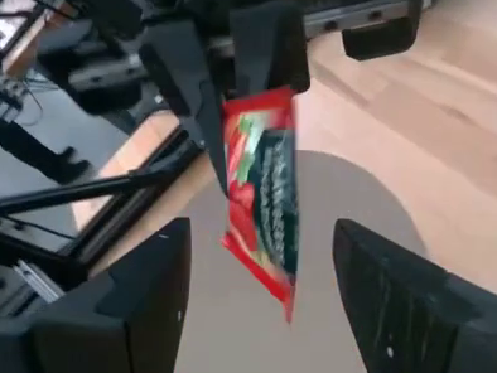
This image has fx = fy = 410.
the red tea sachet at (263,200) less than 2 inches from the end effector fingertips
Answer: yes
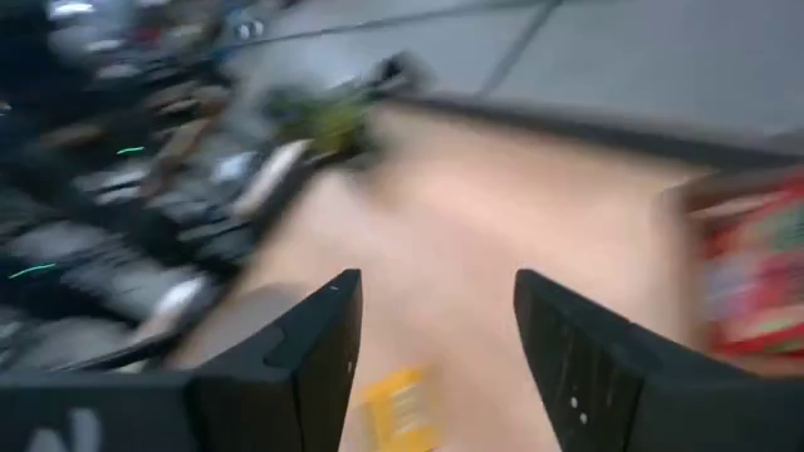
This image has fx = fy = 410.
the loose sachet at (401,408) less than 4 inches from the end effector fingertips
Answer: no
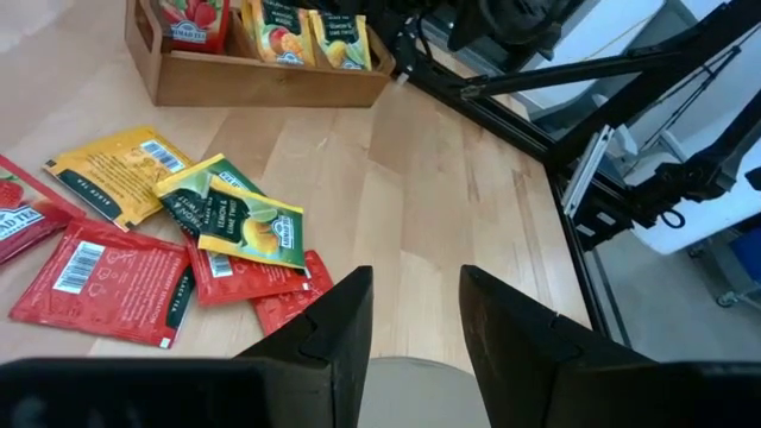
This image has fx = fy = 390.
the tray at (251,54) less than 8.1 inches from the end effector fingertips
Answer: no
